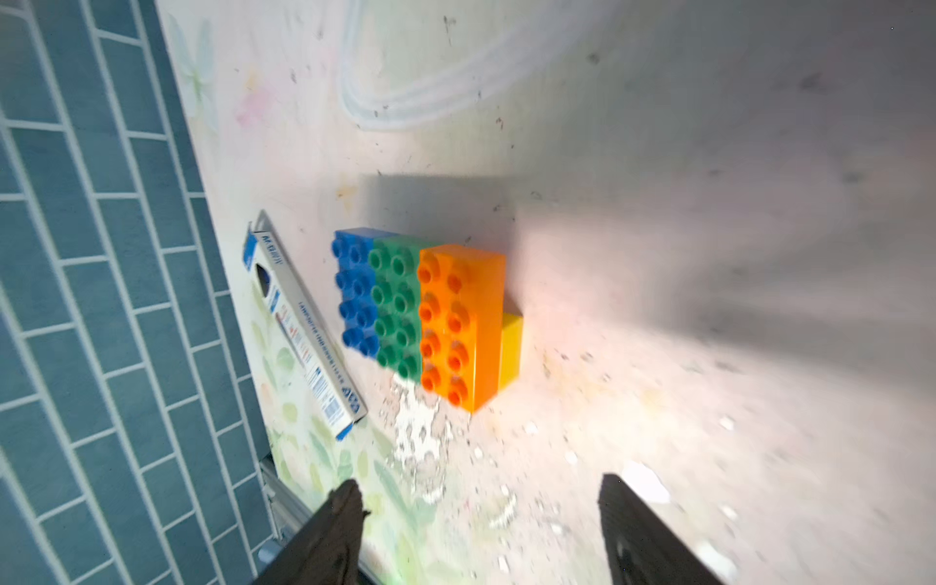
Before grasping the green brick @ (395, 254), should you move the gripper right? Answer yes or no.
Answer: No
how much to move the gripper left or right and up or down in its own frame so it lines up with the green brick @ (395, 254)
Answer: Shift 0.036 metres to the left and 0.040 metres up.
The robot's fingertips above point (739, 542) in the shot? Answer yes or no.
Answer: Yes.
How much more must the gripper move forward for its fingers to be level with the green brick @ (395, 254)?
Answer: I'd say 0.077 metres.
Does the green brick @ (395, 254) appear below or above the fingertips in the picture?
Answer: The green brick @ (395, 254) appears above the fingertips in the picture.
